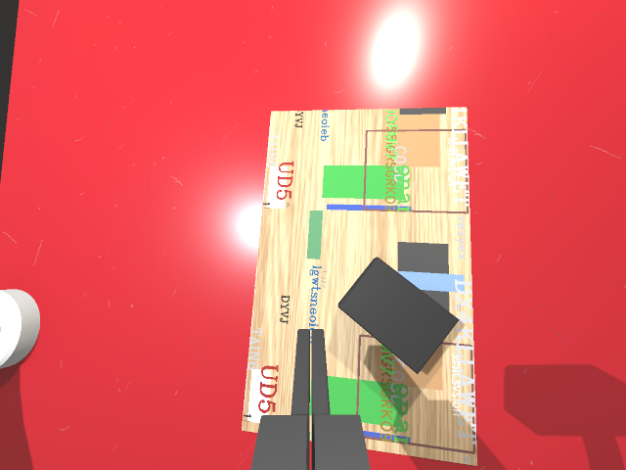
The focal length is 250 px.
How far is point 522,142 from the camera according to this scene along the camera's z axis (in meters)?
0.261

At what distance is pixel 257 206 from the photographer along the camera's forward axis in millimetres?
286

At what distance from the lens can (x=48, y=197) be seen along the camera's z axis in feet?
1.060

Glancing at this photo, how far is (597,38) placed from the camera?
0.268 m

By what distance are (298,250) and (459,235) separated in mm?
165

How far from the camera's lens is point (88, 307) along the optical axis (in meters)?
0.293

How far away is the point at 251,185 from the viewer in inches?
11.45

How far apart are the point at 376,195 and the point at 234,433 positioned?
28.5 cm

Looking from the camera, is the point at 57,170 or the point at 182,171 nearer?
the point at 182,171

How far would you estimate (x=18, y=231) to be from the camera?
0.321 meters

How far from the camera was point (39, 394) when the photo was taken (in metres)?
0.284

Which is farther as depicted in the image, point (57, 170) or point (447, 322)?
point (57, 170)

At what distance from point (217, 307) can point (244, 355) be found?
0.190 feet

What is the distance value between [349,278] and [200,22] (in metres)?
0.388

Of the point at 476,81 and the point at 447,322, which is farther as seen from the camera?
the point at 476,81

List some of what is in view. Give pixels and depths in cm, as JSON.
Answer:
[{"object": "block", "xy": [397, 314], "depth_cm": 22.0}]

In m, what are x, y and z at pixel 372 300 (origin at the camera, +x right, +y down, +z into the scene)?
(0.053, 0.058, 0.224)

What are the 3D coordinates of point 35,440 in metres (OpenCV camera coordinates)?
(-0.306, 0.226, 0.277)
